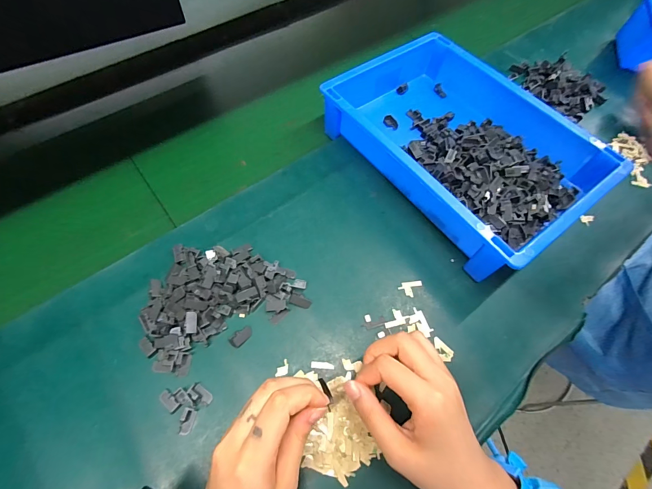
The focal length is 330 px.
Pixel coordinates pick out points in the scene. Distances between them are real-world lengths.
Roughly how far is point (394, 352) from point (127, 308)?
262mm

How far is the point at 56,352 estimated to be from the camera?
0.304 m

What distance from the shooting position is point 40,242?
0.375 metres

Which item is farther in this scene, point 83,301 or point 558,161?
point 558,161

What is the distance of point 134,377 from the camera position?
0.992 feet

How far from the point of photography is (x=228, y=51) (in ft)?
1.799

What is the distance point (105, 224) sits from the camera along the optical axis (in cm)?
38.6

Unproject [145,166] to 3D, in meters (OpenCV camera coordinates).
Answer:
(-0.235, -0.101, 0.423)

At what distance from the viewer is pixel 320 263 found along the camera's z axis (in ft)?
1.186

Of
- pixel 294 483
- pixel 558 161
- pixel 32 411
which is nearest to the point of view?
pixel 294 483

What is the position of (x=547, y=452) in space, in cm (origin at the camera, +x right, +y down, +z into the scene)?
(61.7, 57.8, 91.7)

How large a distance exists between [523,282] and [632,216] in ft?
0.629

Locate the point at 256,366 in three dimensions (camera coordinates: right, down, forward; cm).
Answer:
(-6.6, 11.7, 31.3)

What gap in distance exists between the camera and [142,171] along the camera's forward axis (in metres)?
0.419

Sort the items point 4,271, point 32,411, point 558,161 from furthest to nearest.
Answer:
1. point 558,161
2. point 4,271
3. point 32,411

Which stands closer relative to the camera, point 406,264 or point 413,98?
point 406,264

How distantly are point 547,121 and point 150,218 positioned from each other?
0.497m

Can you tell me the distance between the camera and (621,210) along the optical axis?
0.426 metres

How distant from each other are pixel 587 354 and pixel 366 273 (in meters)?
0.489

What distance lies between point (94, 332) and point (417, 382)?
302mm

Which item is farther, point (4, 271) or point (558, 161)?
point (558, 161)

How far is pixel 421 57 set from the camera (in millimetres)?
478

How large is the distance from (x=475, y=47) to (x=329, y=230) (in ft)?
1.516
